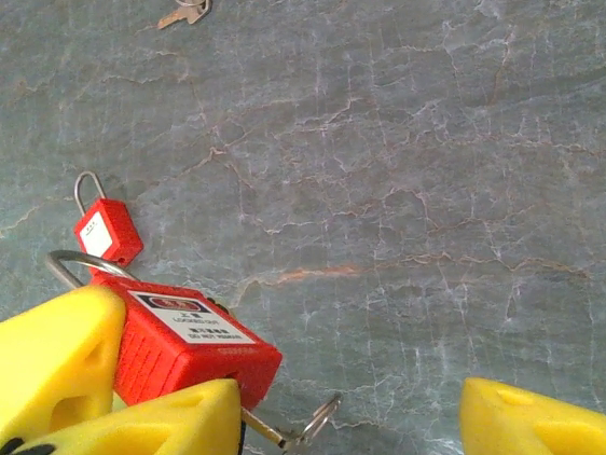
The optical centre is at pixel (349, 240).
Q1. Suppose the fingertips of the gripper sit at the origin. Along the camera axes, x right, y down, z forward, where is the metal key, in millimeters?
A1. -105, -200, 204

Q2. Using a camera-centered coordinate system with x right, y down, z forward, where is the padlock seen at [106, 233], in millimeters?
A2. -175, -5, 301

